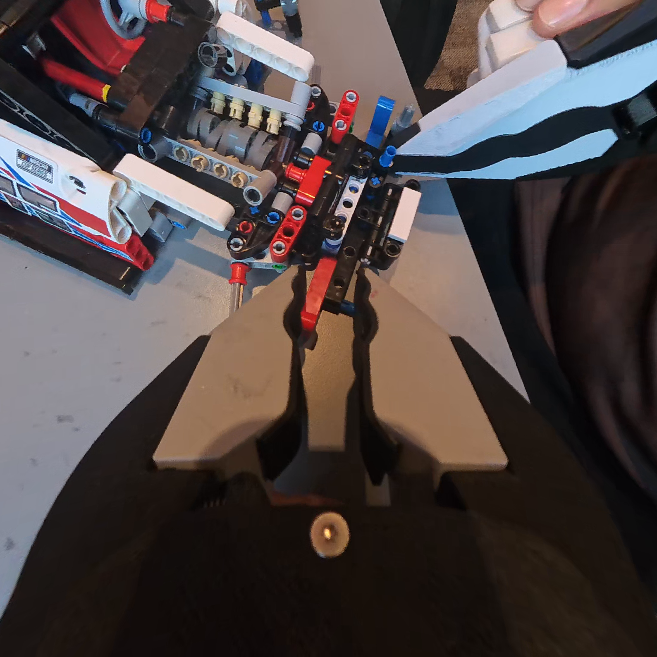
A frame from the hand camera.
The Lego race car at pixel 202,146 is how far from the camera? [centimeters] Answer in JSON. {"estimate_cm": 12.7}
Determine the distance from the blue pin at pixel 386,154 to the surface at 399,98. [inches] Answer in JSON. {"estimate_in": 2.8}
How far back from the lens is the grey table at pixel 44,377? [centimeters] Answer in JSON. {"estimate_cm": 13.5}
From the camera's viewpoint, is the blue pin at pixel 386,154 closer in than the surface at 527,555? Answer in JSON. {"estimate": false}
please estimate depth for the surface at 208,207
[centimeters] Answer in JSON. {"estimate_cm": 10.5}
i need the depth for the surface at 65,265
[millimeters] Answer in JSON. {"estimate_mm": 142}
